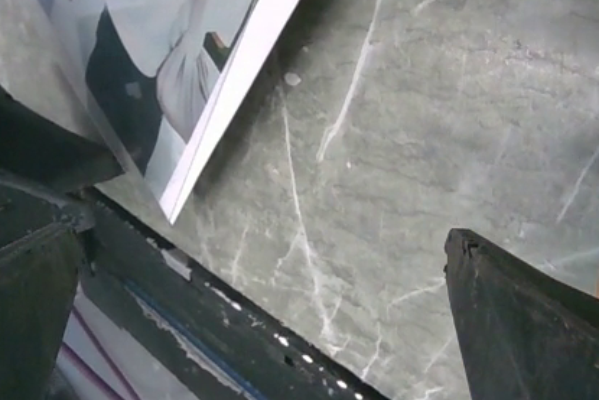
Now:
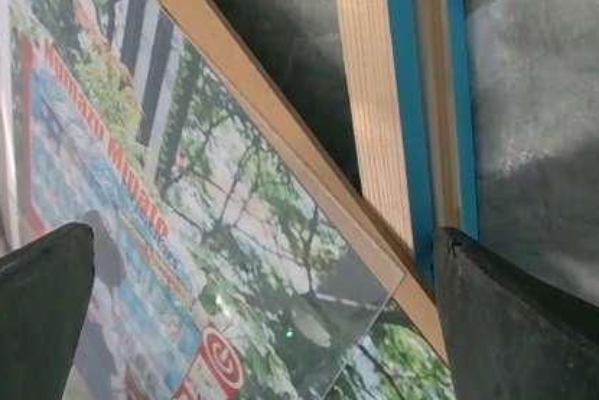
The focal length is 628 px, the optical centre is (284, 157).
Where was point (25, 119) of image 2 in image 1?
out of view
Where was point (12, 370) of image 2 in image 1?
on the gripper
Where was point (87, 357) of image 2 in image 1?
out of view
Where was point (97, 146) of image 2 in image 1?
out of view
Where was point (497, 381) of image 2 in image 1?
on the gripper
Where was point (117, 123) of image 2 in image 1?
out of view
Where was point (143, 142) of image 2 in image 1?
out of view
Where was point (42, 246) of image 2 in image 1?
on the gripper
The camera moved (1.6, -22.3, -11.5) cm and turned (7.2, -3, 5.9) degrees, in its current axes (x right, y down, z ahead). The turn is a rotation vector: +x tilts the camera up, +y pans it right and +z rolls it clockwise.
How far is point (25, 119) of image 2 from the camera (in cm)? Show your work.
In image 1: out of view, so can't triangulate
Depth by eye ≈ 36.7 cm
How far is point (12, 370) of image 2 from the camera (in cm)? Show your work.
In image 1: it moves with the camera, so can't triangulate
Depth by eye ≈ 10.4 cm
